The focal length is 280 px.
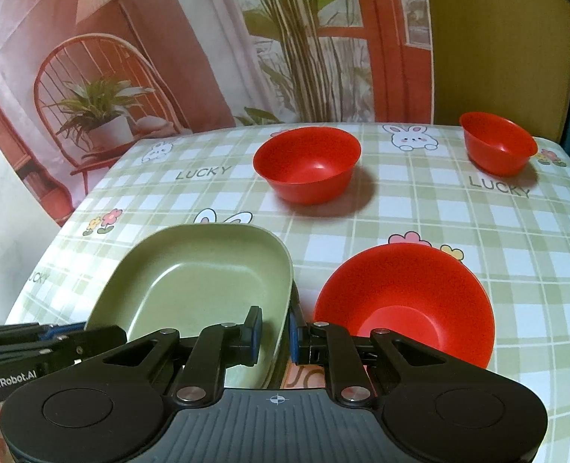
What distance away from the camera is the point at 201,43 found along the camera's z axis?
0.42m

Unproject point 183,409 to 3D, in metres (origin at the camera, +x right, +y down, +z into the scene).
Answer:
(-0.021, 0.038, 0.048)

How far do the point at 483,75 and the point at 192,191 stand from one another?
1.808 feet

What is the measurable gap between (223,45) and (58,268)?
48.7 centimetres

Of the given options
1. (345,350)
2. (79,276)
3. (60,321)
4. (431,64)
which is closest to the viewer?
(345,350)

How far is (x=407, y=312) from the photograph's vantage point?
0.658 feet

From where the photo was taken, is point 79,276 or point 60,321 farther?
point 79,276

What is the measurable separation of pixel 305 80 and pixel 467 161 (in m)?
0.31

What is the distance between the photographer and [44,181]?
697mm

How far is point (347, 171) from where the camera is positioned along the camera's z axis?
28.0 cm

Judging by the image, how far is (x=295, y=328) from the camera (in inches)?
3.96

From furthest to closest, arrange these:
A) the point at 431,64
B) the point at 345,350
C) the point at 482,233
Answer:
the point at 431,64, the point at 482,233, the point at 345,350

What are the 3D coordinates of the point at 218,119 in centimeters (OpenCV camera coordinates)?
(-14.4, -24.8, 57.1)

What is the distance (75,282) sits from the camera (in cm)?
32.0

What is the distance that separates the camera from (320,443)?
0.131 feet

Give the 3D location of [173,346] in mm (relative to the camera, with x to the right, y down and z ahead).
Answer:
(-34, 35, 76)

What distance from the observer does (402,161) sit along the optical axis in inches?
13.67

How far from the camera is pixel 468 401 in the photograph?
0.145 ft

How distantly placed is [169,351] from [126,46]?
604 mm

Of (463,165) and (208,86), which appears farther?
(208,86)

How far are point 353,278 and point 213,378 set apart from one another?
0.15 m

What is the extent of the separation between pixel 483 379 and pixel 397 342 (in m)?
0.03

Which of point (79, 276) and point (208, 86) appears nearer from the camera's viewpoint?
point (79, 276)
